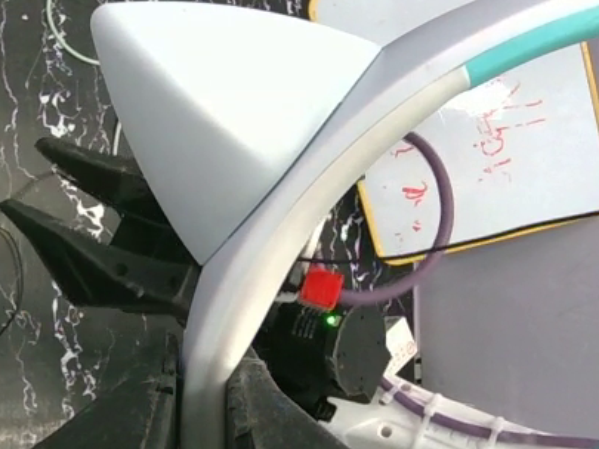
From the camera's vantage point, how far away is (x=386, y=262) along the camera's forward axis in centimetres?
83.9

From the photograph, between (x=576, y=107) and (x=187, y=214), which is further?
(x=576, y=107)

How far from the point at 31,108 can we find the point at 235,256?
0.51 meters

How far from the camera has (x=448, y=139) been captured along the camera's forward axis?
0.80 m

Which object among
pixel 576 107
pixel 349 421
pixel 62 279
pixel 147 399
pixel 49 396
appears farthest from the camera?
pixel 576 107

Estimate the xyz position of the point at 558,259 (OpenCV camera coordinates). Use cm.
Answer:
(31.7, 4.5, 84.1)

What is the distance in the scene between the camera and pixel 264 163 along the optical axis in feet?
0.34

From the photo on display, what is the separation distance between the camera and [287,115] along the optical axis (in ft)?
0.35

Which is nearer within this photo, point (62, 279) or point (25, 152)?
point (62, 279)

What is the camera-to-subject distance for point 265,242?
0.347 feet

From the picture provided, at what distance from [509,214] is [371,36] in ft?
0.89

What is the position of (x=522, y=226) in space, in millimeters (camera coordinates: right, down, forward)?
(265, 4, 812)

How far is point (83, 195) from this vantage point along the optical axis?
581 mm

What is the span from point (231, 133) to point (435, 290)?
88.7cm

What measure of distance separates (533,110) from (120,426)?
77.7cm

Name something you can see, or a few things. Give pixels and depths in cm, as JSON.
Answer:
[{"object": "white cat ear", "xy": [232, 102], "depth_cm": 10.5}]

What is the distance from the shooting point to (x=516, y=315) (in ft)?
2.87

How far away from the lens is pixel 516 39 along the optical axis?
0.10 meters
